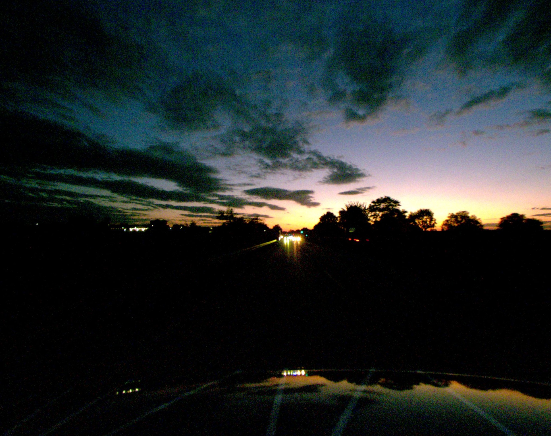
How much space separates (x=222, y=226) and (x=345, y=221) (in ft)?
121

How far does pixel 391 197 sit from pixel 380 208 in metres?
3.47

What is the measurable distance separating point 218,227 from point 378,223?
149 ft

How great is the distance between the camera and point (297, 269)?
1254 cm

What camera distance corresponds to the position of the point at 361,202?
76728 millimetres

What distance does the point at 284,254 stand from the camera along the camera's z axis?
76.3ft

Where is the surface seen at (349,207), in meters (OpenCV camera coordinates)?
(21.78, -3.11, 75.36)

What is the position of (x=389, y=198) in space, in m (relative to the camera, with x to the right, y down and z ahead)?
(25.06, -4.20, 56.40)

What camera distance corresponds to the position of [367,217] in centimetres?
7473

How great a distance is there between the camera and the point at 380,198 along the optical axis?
196 feet

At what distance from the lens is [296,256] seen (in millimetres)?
19959

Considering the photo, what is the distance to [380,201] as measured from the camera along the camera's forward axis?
194ft

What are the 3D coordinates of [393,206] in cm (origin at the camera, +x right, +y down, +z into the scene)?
(2540, -233, 5503)

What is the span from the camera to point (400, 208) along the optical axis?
56721 millimetres

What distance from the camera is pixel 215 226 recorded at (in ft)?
241
